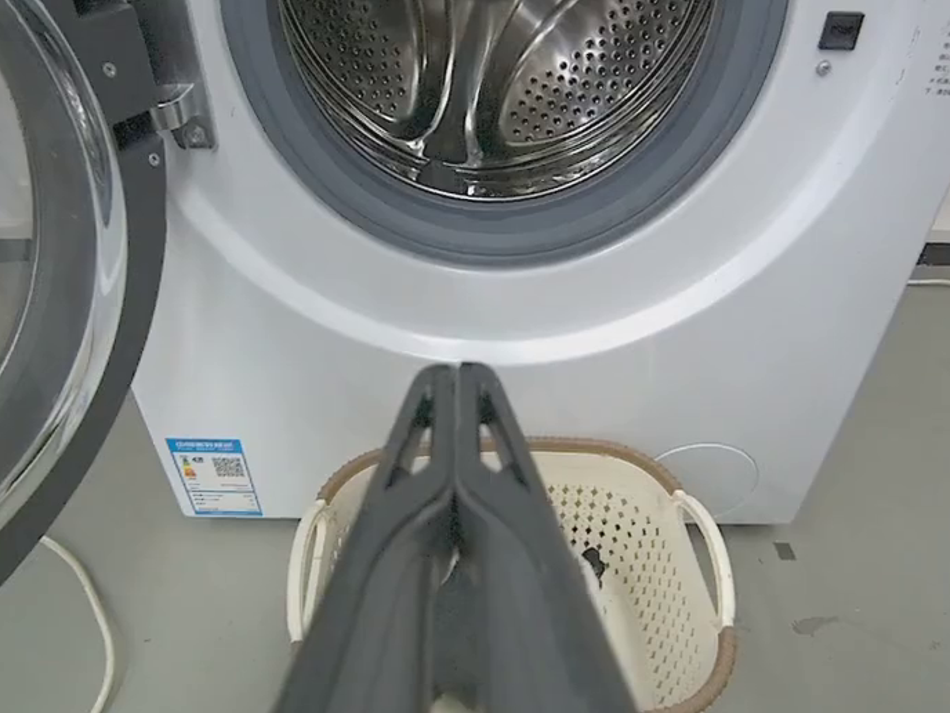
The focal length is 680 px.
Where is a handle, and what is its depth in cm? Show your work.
Pixel: (691, 505)
Edges: (689, 495), (734, 613)
Span in the image = √((734 - 689)² + (613 - 495)²) = 126 px
Physical span ≈ 9.3 cm
Depth = focal length · physical span / span in the image = 680 · 9.3 / 126 = 50.2 cm
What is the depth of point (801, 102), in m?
0.424
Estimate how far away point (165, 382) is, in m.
0.558
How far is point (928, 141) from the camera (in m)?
0.417
